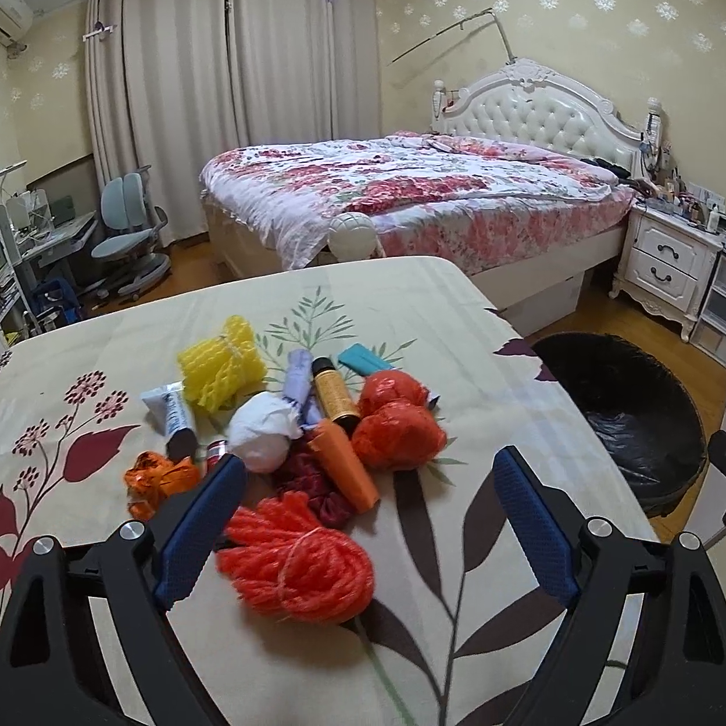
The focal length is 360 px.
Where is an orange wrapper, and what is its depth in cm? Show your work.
Position in the image: (329, 443)
Edge pixels: (317, 425), (370, 508)
Size in pixels = sqrt((370 - 317)^2 + (508 - 425)^2) = 98 px
Real size: about 5.4 cm
Distance from the camera = focal length * real size / size in pixels = 360 * 5.4 / 98 = 19.8 cm
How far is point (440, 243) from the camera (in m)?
0.79
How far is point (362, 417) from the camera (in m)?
0.23
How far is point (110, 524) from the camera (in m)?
0.17
